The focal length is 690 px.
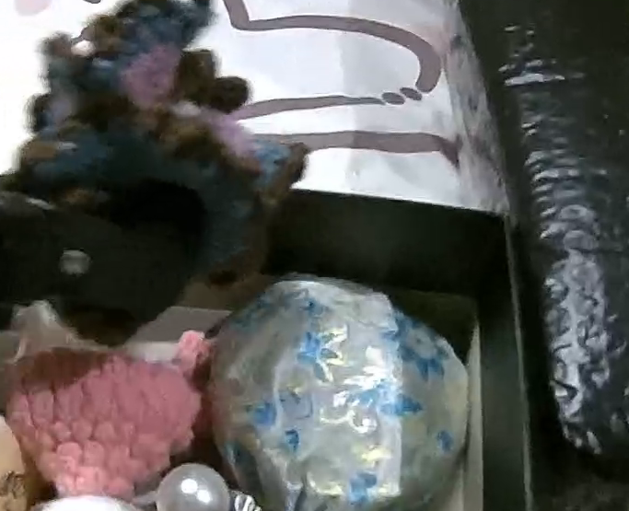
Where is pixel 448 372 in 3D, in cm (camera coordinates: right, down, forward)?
(4.7, 4.0, 23.4)

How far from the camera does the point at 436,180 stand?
324mm

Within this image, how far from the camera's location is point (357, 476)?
0.625 ft

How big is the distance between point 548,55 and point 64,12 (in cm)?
31.4

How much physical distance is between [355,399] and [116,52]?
12.4cm

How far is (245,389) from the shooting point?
0.21 m

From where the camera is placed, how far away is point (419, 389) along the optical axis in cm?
21.9

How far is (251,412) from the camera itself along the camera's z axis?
20.2 centimetres

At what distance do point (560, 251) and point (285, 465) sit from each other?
0.347 feet

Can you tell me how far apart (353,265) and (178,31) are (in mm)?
120

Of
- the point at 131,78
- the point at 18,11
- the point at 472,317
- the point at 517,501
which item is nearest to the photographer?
the point at 131,78

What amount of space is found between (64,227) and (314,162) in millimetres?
203

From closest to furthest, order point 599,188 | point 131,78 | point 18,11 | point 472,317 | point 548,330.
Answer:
point 131,78
point 548,330
point 599,188
point 472,317
point 18,11

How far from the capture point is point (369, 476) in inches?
7.53

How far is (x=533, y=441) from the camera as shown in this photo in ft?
0.59

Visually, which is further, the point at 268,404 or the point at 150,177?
the point at 268,404

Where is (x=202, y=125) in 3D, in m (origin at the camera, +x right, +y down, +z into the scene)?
(-0.025, -0.029, 0.148)

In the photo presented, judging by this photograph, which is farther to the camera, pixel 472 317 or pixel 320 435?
pixel 472 317

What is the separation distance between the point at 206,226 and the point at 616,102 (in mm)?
168

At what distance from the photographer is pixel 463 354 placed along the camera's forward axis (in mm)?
250

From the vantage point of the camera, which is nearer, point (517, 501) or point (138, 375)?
point (517, 501)

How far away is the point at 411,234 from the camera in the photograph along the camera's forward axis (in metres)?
0.23

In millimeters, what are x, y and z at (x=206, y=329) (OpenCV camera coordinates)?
(-41, 28, 259)
